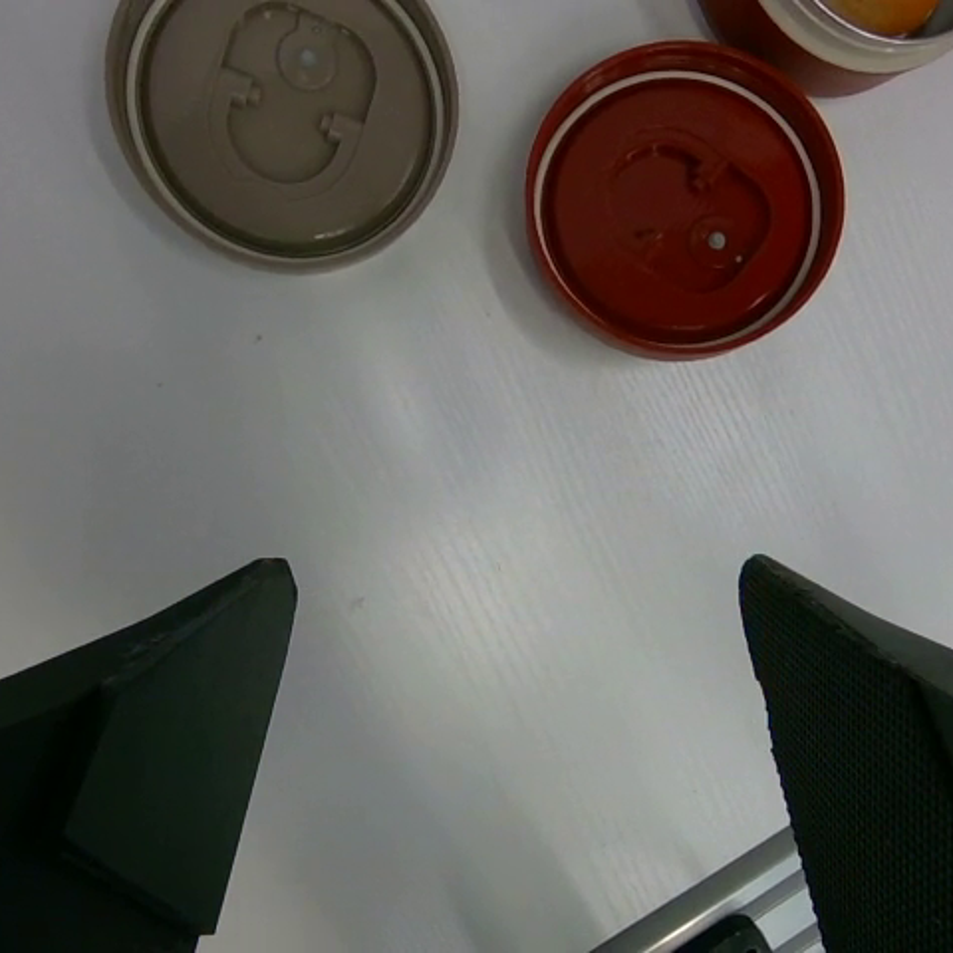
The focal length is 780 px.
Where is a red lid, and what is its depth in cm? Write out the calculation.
Location: (685, 183)
Opposite edges: (573, 86), (796, 309)
Apparent span = sqrt((796 - 573)^2 + (309 - 86)^2) = 315 px
True span: about 11.6 cm
Depth = focal length * true span / apparent span = 780 * 11.6 / 315 = 28.7 cm
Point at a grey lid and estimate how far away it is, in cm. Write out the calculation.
Location: (288, 128)
Opposite edges: (118, 134), (453, 134)
Apparent span = 453 - 118 = 335 px
True span: about 11.5 cm
Depth = focal length * true span / apparent span = 780 * 11.5 / 335 = 26.8 cm
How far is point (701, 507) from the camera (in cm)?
32.9
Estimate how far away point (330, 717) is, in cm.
30.7
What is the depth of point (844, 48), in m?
0.275
